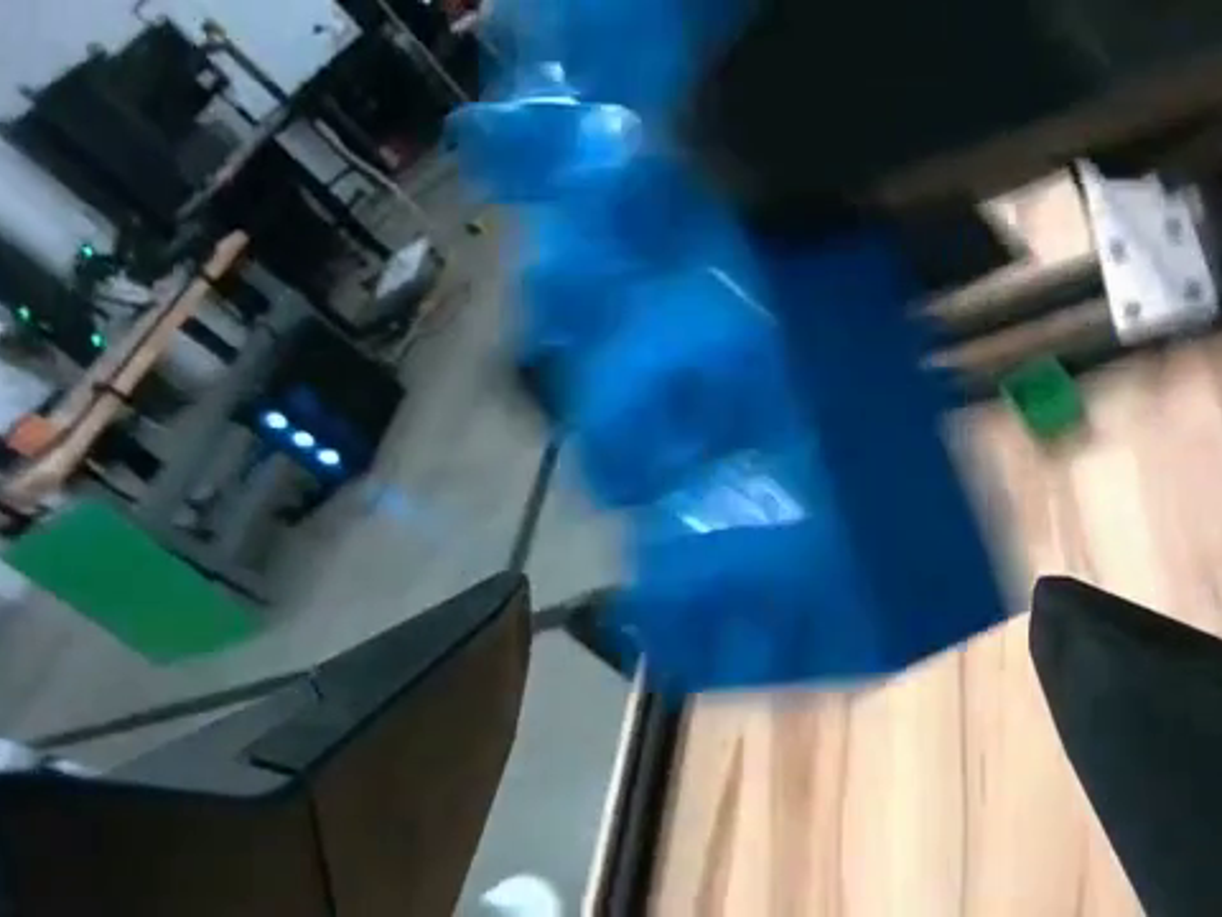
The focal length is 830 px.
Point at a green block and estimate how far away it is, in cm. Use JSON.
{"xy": [82, 556], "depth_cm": 279.5}
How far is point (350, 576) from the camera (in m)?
2.79
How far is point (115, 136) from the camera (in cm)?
333.5
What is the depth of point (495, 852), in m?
1.68
